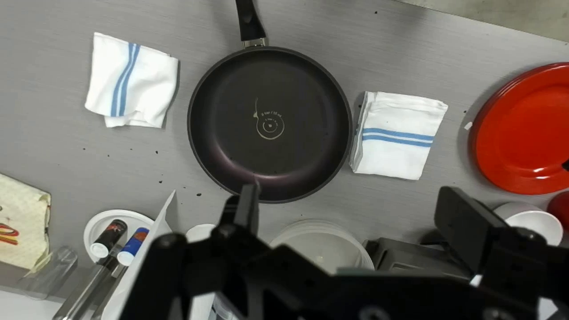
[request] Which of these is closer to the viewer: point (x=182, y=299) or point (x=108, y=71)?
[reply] point (x=182, y=299)
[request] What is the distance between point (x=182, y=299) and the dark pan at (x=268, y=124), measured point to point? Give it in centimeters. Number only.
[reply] 56.3
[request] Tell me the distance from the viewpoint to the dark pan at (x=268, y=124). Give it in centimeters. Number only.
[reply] 64.4
